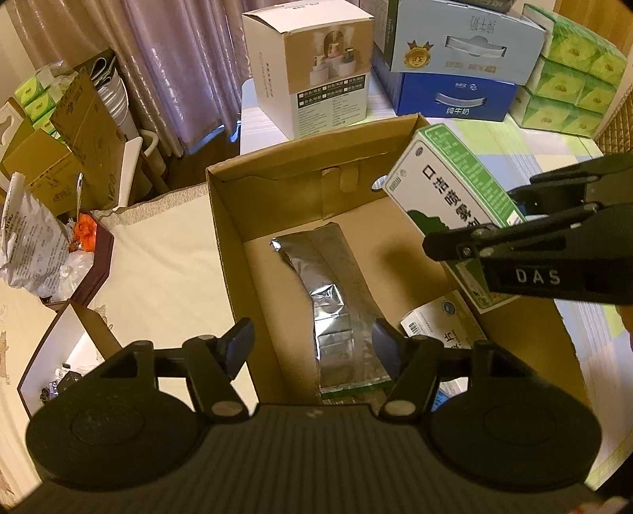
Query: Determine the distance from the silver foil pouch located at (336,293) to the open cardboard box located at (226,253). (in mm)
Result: 100 mm
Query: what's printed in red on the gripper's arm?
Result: the lettering is white, not red, and says das
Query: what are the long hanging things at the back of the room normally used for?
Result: covering a window
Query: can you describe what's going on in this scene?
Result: a black gripper marked das is holding a green and white box over an open cardboard box on a cloth-covered table. inside the cardboard box are a shiny silver pouch and a small white carton. more boxes and green packs sit around it, with curtains in the background.
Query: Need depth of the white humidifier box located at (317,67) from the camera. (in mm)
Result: 321 mm
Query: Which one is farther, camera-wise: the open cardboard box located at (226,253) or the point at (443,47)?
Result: The point at (443,47)
